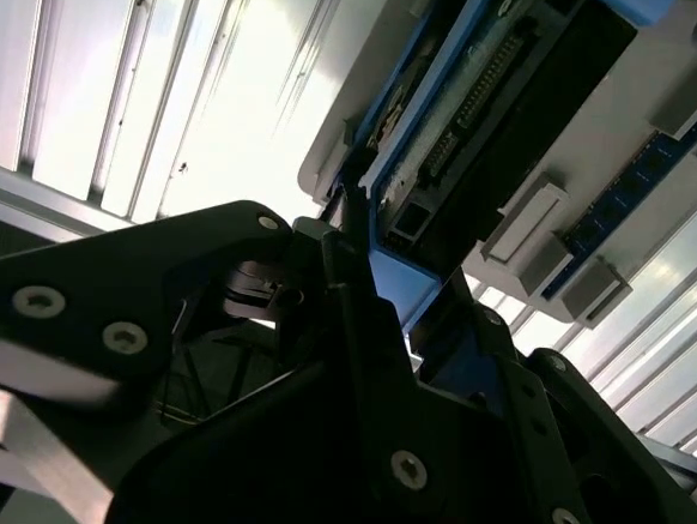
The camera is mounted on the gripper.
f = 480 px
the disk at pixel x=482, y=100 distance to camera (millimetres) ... 102
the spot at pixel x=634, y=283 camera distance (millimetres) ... 306
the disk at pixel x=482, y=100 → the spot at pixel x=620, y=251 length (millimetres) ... 231
